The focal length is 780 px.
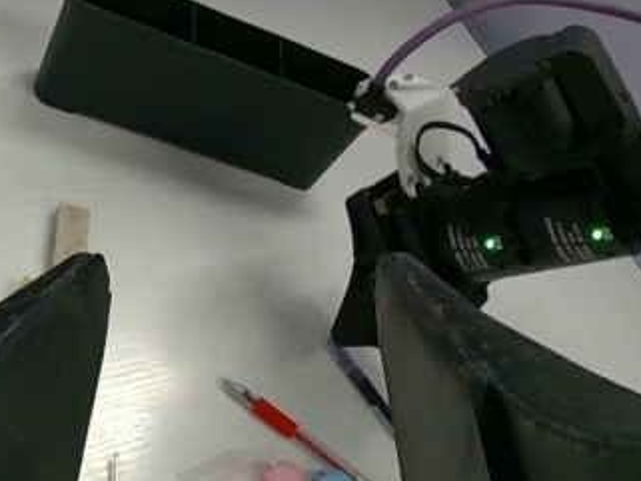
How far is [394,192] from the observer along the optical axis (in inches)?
17.89

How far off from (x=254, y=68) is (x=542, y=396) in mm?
458

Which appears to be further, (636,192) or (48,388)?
(636,192)

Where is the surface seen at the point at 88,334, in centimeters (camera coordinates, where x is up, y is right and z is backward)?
(-1.6, -4.0, -13.4)

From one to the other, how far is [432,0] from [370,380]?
23.23 inches

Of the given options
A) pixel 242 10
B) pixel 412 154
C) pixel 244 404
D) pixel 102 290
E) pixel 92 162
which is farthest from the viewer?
pixel 242 10

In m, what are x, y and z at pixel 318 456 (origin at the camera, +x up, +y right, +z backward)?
(-0.132, -0.002, -0.493)

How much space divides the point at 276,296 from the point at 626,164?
25.8 centimetres

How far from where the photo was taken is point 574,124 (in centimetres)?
38.3

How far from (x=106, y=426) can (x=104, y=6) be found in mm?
278

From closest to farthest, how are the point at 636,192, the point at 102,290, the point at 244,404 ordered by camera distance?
the point at 102,290, the point at 636,192, the point at 244,404

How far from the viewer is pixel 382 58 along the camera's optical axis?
81.9 cm

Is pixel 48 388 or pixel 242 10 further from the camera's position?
pixel 242 10

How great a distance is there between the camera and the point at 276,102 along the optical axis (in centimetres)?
54.3

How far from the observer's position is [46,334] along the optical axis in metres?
0.11

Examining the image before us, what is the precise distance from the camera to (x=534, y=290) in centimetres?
72.5

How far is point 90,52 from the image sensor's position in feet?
1.63

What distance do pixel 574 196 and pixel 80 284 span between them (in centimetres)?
31.9

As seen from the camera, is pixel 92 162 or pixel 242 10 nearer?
pixel 92 162

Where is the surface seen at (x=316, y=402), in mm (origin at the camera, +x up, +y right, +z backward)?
(-104, -3, -517)

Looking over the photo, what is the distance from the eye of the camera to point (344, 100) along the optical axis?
60.1cm

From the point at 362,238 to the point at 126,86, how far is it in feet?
0.64

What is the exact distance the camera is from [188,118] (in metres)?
0.55
